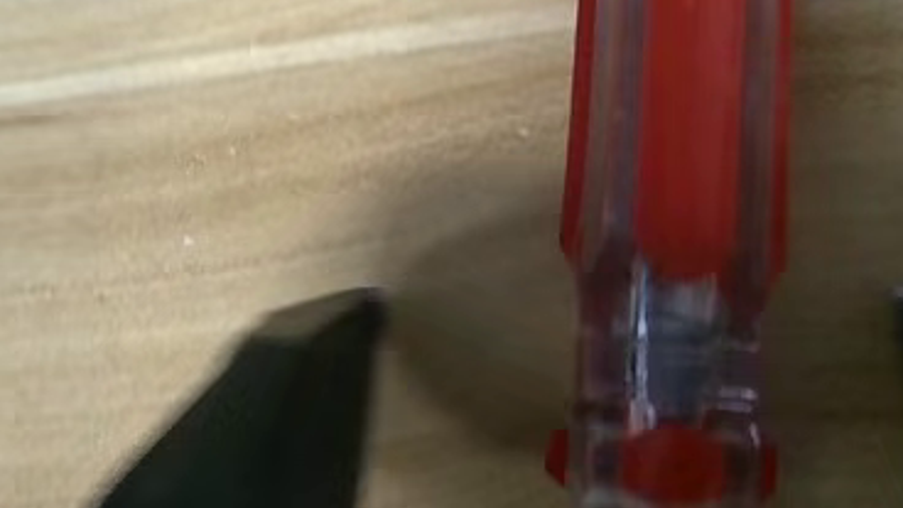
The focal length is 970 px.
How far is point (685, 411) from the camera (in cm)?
9.1
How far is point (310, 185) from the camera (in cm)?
12.2
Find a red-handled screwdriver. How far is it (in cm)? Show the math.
Location: (673, 84)
Edges: (560, 234), (786, 245)
Size in pixels = √((786 - 560)² + (245 - 234)²) = 226 px
True size ≈ 2.3 cm
Depth = focal length × true size / size in pixels = 970 × 2.3 / 226 = 9.9 cm
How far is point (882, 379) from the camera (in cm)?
10.6
